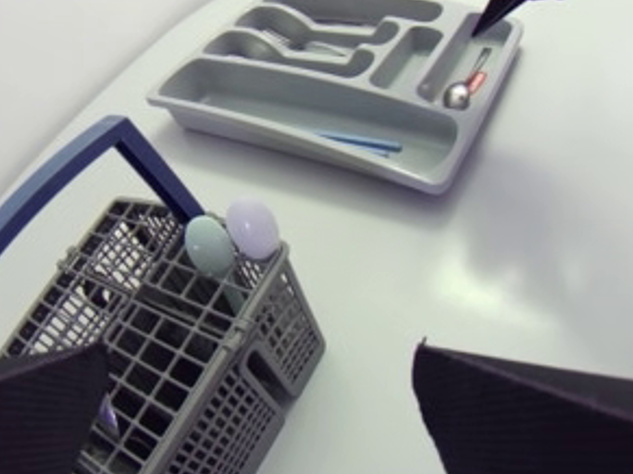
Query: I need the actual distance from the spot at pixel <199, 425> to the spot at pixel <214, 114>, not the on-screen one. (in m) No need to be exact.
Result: Estimated: 0.33 m.
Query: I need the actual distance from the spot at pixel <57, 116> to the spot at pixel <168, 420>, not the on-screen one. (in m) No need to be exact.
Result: Estimated: 0.60 m.
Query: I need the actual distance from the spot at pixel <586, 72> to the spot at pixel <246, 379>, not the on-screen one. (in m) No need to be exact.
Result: Estimated: 0.48 m.
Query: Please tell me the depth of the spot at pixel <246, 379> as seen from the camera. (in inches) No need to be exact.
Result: Depth: 10 in.
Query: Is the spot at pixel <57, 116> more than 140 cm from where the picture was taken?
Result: no
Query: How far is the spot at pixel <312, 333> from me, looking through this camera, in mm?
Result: 326 mm.
